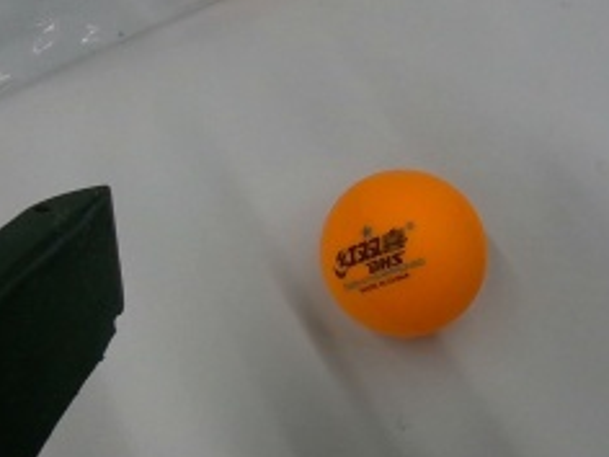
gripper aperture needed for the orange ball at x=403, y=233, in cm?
Best guess: 3.7 centimetres.
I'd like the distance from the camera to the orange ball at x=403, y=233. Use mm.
I'd say 118 millimetres.
